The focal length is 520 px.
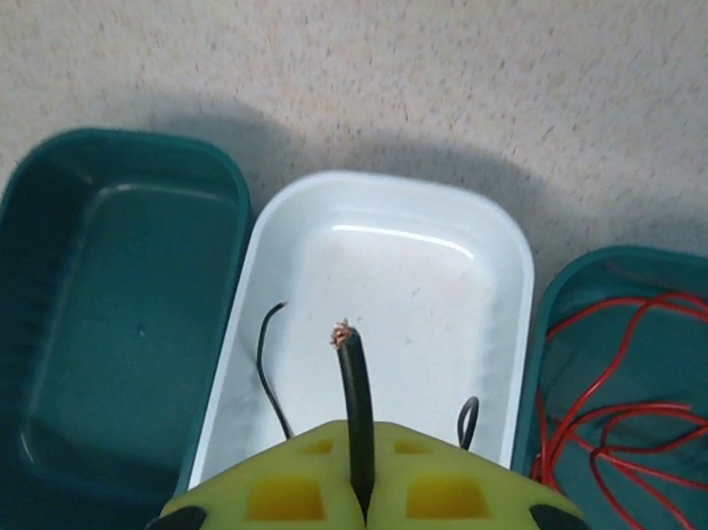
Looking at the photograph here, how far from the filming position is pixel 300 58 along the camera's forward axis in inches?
15.90

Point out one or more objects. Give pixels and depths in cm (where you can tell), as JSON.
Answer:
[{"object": "white tray", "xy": [383, 219], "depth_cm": 34.8}, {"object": "black cable", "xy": [357, 398]}]

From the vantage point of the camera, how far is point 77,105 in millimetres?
416

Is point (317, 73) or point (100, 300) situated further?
point (317, 73)

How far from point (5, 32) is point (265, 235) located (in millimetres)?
332

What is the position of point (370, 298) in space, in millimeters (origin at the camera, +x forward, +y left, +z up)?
(353, -11, -23)

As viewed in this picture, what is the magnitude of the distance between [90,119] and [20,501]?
10.92 inches

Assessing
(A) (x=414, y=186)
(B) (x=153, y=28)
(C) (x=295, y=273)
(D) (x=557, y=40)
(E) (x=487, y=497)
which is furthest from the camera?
(B) (x=153, y=28)

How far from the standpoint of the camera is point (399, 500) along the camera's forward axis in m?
0.07

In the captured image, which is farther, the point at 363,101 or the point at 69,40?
the point at 69,40

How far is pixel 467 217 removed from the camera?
0.32 meters

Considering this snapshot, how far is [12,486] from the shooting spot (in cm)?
32.7

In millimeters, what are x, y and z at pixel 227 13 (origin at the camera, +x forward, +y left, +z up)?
(420, 104, 206)

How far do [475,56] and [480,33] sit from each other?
0.79 inches

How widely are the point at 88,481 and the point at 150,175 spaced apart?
0.21 m

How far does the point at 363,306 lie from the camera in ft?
1.16

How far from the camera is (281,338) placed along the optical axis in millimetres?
352

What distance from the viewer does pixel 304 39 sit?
0.41 meters
